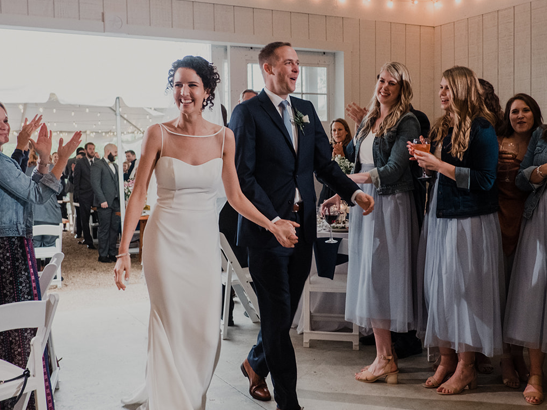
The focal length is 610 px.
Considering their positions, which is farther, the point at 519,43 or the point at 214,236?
the point at 519,43

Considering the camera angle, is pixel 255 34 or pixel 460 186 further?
pixel 255 34

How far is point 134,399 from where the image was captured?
11.2 ft

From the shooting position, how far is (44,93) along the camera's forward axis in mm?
8600

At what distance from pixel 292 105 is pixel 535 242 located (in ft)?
5.23

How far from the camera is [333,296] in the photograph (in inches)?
181

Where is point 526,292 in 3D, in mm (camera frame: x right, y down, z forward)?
(1424, 492, 3402)

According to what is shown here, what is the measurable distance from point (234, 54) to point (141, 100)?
2366 millimetres

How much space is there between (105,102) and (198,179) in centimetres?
690

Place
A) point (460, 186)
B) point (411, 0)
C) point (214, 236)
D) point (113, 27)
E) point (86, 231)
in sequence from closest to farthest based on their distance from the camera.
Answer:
point (214, 236) → point (460, 186) → point (113, 27) → point (411, 0) → point (86, 231)

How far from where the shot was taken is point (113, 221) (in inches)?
346

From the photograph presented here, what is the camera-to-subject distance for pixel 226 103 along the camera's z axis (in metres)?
7.10

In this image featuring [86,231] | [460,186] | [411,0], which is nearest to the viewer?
[460,186]

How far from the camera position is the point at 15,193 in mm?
3052

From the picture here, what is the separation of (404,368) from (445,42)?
16.8 feet

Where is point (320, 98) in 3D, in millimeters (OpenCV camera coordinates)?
(587, -1340, 7613)

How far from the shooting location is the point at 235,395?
3550 mm

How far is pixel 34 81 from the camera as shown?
39.4 ft

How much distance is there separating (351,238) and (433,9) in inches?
203

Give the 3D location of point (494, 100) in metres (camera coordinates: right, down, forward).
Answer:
(1.34, -0.63, 3.66)

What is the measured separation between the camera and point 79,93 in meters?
10.6

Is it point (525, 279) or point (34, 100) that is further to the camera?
point (34, 100)

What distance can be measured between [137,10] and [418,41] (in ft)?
11.9
